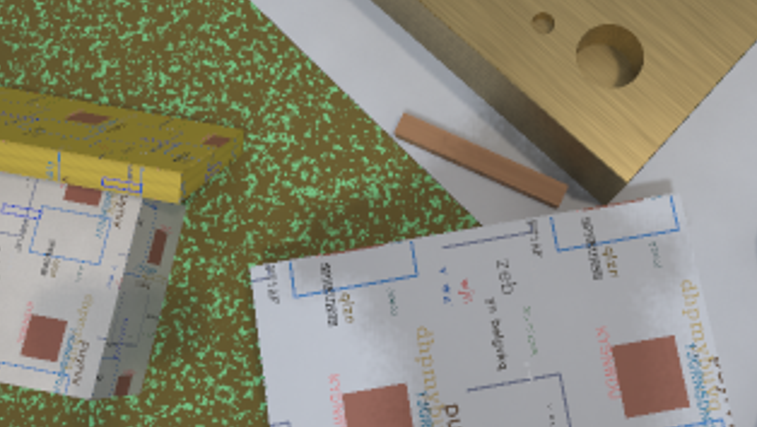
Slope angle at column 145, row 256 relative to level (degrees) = 90 degrees
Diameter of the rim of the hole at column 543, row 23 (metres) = 0.009 meters
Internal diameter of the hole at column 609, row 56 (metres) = 0.027 meters
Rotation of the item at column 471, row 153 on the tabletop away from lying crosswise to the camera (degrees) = 26 degrees
